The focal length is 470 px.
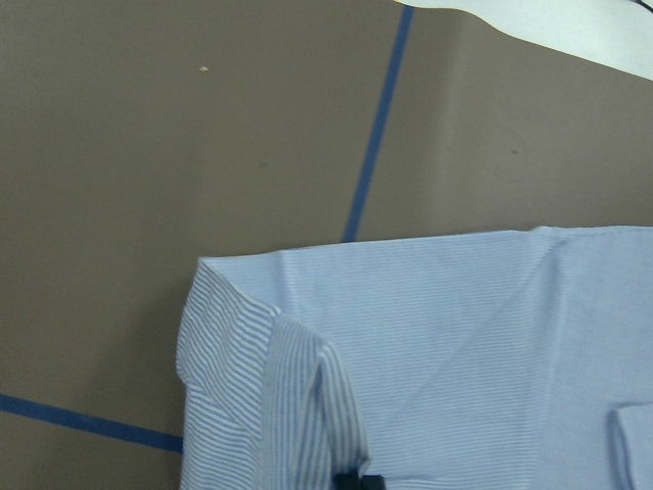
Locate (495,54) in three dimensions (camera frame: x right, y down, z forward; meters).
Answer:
(0.151, -0.174, 0.426)

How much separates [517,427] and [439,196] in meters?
0.18

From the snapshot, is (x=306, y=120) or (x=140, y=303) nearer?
(x=140, y=303)

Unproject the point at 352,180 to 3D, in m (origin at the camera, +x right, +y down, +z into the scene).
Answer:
(0.020, -0.053, 0.375)

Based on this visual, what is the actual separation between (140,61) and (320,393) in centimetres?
30.3

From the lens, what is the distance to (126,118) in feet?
1.15

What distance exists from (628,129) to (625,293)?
159 mm

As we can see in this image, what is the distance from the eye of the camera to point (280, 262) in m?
0.33

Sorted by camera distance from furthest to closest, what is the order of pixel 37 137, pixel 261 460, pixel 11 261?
pixel 37 137
pixel 11 261
pixel 261 460

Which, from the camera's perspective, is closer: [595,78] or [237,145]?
[237,145]

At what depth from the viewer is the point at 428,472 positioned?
317mm

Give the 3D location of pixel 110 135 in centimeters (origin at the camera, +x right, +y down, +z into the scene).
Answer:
(-15.8, -8.2, 34.6)

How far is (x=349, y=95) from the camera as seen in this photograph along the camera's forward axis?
0.39 meters

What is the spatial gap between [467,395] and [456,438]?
0.099 feet

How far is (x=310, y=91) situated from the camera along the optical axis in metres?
0.38

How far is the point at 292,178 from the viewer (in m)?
0.37

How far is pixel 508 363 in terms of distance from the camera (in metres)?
0.35

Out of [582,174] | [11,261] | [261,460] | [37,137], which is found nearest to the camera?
[261,460]

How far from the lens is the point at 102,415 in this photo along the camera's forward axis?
12.09 inches

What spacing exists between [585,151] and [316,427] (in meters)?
0.37

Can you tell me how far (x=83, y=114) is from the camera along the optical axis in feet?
1.13

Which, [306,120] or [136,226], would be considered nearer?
[136,226]

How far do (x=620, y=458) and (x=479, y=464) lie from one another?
0.12 metres
